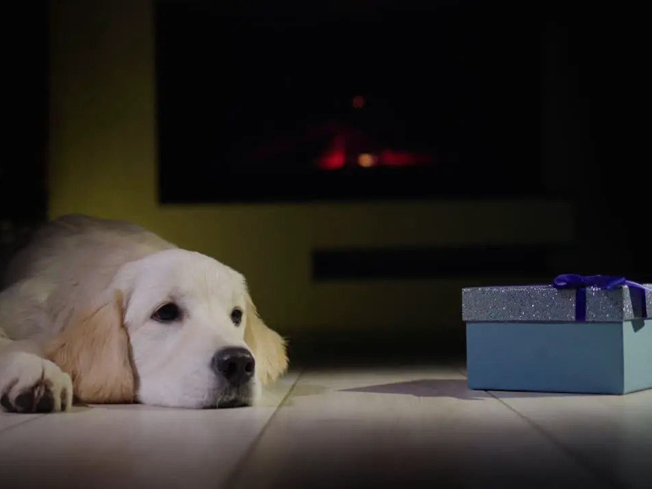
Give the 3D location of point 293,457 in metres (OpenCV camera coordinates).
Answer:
(-0.05, 0.34, 1.45)

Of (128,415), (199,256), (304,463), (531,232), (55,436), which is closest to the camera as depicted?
(304,463)

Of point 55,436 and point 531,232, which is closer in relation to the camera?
point 55,436

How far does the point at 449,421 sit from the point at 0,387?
0.97 meters

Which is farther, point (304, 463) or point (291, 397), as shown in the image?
point (291, 397)

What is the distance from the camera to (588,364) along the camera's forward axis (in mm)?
2231

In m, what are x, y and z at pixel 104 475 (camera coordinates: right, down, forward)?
(-0.32, 0.33, 1.31)

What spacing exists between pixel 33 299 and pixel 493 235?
3918 millimetres

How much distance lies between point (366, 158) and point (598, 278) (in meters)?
4.21

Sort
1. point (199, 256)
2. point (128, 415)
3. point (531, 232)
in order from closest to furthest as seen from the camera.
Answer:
point (128, 415), point (199, 256), point (531, 232)

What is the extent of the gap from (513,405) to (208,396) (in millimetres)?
682

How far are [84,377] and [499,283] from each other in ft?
13.5

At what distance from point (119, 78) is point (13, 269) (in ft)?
11.6

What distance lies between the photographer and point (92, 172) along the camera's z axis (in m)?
6.10

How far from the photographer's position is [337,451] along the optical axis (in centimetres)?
149

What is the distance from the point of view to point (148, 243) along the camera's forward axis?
2886 millimetres

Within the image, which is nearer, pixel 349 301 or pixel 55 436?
pixel 55 436

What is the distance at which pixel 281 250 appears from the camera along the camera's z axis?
6.01 m

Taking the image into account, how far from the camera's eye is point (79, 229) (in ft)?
9.87

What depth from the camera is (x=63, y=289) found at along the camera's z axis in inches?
98.3

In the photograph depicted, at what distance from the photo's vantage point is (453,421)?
71.9 inches

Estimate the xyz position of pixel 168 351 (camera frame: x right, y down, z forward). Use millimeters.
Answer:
(-367, 250, 2132)

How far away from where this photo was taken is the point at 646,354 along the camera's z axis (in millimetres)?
2318
